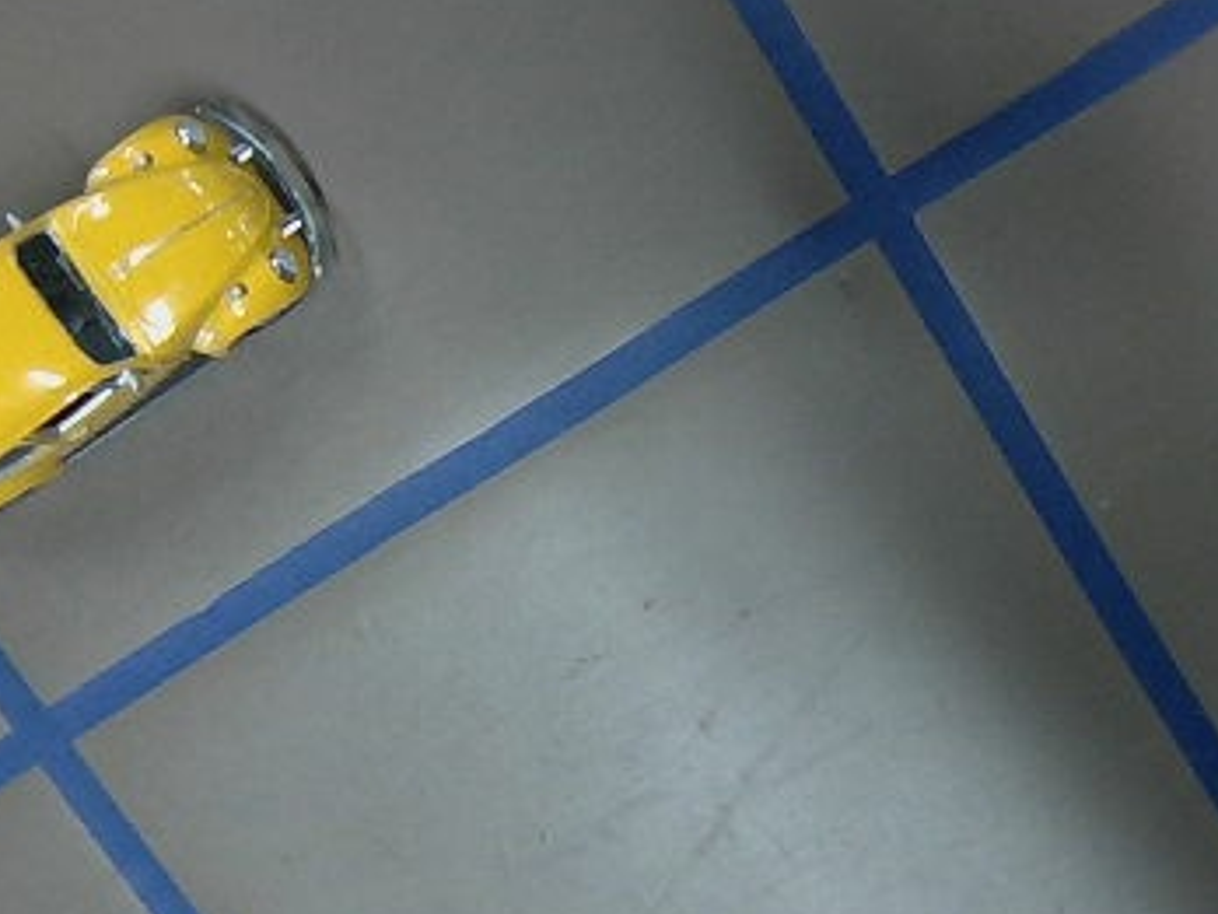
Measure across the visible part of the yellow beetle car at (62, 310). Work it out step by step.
Physical span: about 4.4 cm
Edge pixels: (10, 236), (133, 410)
Span in pixels = sqrt((133 - 10)^2 + (410 - 236)^2) = 213 px
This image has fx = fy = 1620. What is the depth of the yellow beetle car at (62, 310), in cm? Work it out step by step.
Depth = focal length * physical span / span in pixels = 1620 * 4.4 / 213 = 33.5 cm
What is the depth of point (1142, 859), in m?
0.406
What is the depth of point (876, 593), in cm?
39.1
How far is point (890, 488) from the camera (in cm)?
38.6
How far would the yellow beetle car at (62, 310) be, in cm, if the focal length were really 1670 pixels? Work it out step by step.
Depth = focal length * physical span / span in pixels = 1670 * 4.4 / 213 = 34.5 cm
